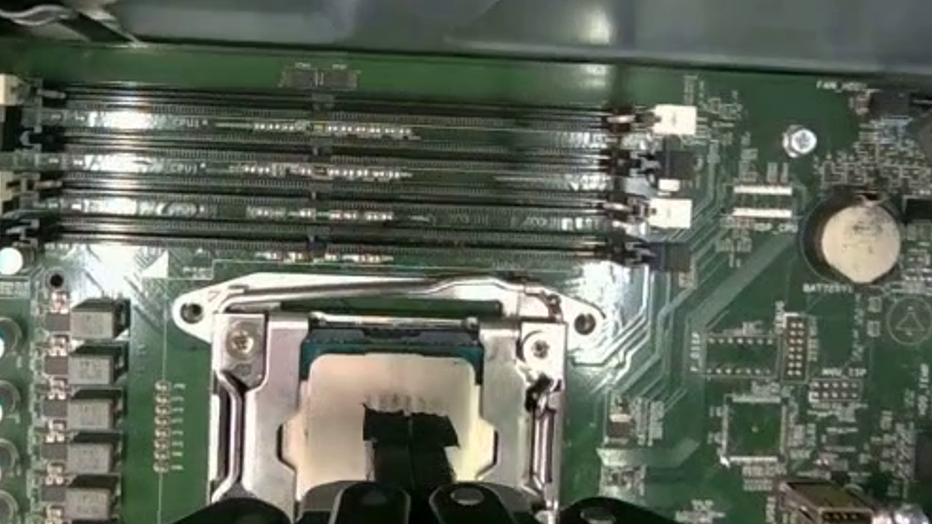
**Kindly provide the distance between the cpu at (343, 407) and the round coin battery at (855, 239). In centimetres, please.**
approx 13.1 centimetres

